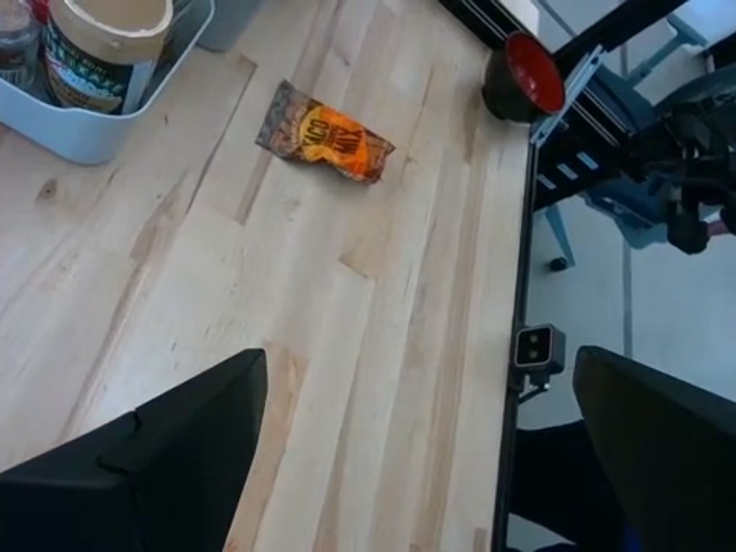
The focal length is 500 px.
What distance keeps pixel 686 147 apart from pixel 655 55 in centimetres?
122.4

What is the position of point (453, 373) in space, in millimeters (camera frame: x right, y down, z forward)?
(84, 96, 489)

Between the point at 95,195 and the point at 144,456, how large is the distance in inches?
13.07

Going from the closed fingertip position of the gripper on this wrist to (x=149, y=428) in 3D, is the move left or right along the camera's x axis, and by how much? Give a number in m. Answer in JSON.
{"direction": "left", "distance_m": 0.042}

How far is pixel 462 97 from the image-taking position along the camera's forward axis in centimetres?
62.3

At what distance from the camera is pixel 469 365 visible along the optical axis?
506 mm

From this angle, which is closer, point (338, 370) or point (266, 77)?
point (338, 370)

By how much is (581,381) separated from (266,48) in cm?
45.2

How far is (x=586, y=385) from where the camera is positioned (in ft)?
0.332

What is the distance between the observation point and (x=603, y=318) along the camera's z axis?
2.214 m

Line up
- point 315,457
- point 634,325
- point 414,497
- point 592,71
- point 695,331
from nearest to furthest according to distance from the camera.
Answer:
point 315,457
point 414,497
point 592,71
point 634,325
point 695,331

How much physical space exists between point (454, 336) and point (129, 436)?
0.455 m

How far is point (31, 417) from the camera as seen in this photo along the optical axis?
0.290 meters

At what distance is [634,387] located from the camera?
0.085 m

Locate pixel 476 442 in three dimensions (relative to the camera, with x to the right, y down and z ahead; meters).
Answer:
(0.106, 0.163, 0.482)

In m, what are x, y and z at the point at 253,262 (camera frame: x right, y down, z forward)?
(-0.091, -0.010, 0.398)

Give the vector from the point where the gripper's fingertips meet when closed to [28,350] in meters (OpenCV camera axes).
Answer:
(-0.215, 0.024, 0.188)

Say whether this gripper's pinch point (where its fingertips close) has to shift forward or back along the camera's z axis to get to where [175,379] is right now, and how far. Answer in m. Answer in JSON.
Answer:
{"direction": "forward", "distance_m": 0.232}

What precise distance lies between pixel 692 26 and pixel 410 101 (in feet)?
4.906

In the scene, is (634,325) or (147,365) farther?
(634,325)

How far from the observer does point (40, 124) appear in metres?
0.303

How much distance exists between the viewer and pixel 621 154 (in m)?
0.815

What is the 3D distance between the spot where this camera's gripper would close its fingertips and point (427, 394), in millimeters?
369

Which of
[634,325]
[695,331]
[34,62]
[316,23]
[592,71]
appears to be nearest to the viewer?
[34,62]

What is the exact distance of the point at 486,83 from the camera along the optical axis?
2.084 feet

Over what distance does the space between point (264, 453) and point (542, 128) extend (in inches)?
22.08

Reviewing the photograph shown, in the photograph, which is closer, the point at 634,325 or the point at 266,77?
the point at 266,77
